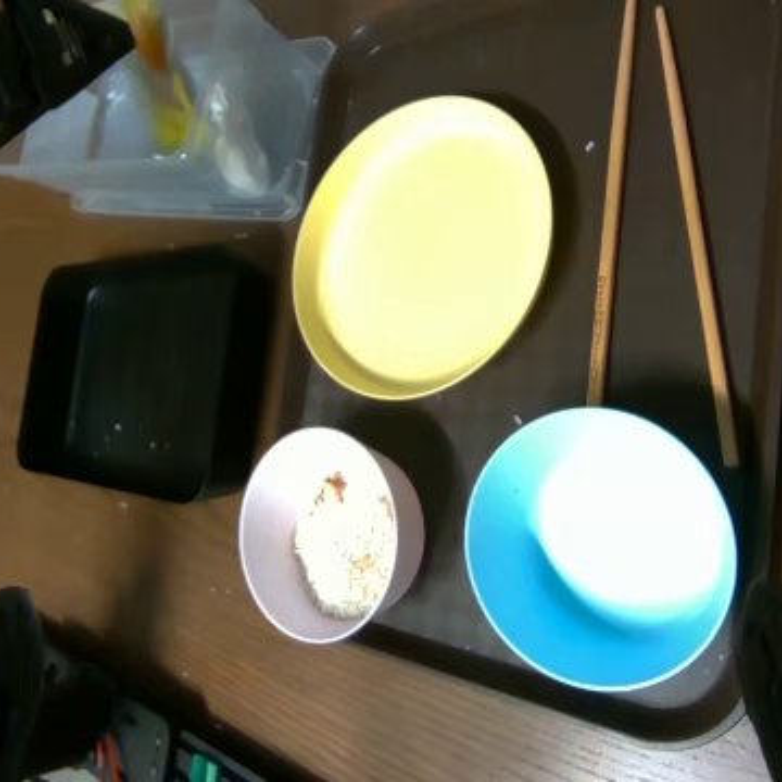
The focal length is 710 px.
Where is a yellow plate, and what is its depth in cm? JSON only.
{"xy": [422, 246], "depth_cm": 43.7}
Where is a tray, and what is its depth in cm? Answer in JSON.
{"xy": [520, 53], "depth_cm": 41.4}
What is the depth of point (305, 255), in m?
0.476
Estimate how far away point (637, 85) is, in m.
0.367
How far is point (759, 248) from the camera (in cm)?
32.2
